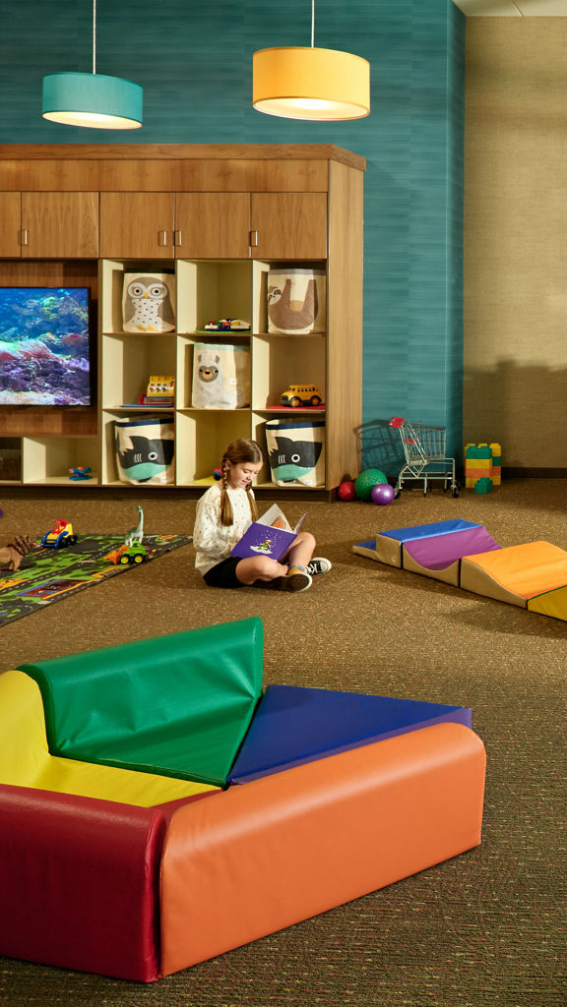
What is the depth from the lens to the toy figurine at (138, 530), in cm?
574.6
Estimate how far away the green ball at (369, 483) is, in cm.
792.6
